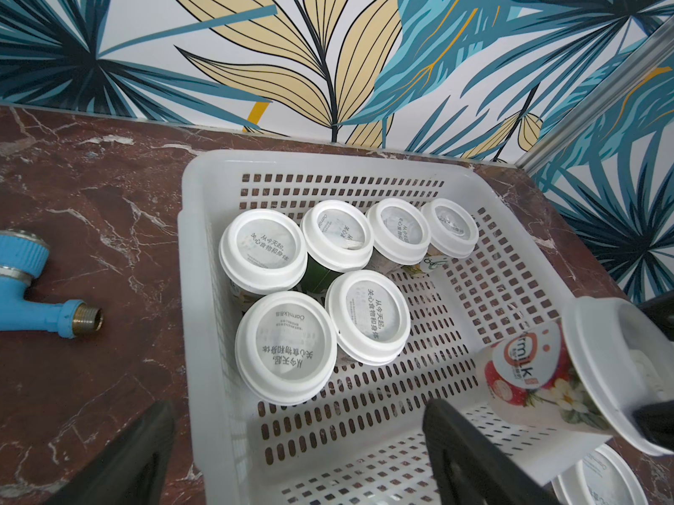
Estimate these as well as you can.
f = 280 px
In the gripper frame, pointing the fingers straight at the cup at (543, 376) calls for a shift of 140 mm to the right and 45 mm down.
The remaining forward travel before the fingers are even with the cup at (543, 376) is 51 mm.
